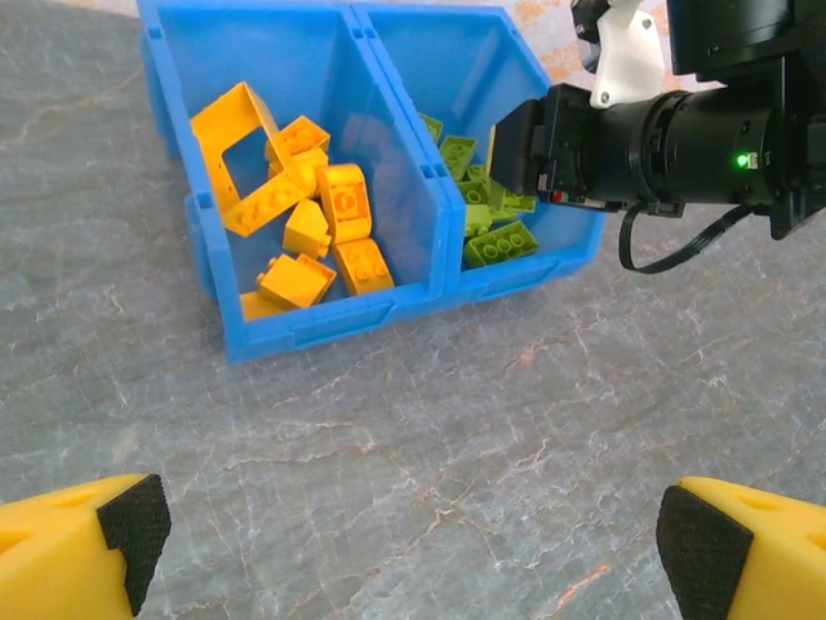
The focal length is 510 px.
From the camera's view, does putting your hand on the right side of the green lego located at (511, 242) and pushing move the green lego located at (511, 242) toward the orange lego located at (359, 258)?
yes
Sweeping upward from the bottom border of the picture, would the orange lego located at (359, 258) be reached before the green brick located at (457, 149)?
yes
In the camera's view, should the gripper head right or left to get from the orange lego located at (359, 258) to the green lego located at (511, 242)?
right
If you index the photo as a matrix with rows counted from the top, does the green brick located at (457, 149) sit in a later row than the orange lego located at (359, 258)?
no
